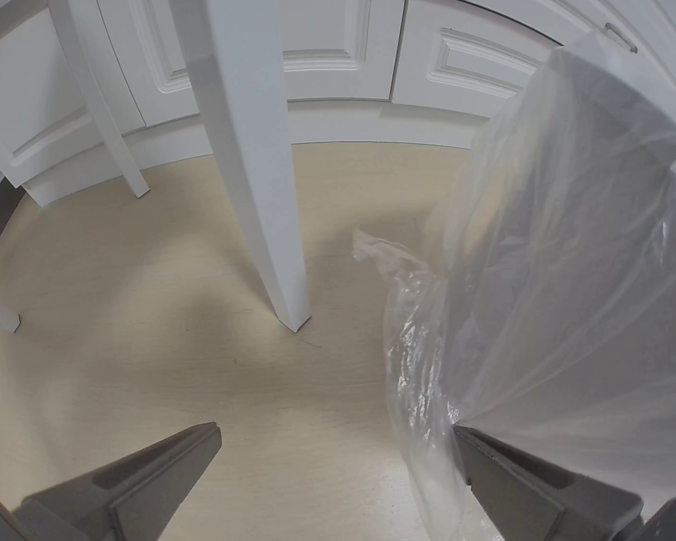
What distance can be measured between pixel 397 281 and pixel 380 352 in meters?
0.087

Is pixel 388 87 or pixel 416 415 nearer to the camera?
pixel 416 415

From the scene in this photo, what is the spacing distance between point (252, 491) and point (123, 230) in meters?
0.403

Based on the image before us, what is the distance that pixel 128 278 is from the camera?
0.272m

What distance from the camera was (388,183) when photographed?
0.385 m

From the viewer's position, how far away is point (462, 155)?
0.456 m

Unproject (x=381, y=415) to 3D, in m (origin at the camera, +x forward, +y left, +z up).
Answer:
(0.209, -0.042, -0.134)

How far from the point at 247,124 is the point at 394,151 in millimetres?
423

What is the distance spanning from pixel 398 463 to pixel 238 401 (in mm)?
163

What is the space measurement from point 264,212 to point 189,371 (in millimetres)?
203

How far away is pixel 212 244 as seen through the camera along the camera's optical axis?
30.6 centimetres

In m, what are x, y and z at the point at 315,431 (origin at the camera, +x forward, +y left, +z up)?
(0.197, 0.020, -0.145)

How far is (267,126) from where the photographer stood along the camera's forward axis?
0.271 feet

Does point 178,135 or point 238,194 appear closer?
point 238,194

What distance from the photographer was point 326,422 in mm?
203

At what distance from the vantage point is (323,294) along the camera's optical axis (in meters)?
0.275

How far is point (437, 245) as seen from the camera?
32.5 cm

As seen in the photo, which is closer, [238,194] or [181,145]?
[238,194]

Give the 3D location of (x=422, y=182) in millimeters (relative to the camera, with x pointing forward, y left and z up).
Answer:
(395, -136, 146)

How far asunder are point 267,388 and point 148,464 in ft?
0.595

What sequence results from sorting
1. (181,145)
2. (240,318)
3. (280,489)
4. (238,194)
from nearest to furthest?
1. (238,194)
2. (280,489)
3. (240,318)
4. (181,145)

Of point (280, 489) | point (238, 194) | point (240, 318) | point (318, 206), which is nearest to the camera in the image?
point (238, 194)

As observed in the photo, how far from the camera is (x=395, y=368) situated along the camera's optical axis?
0.753 feet
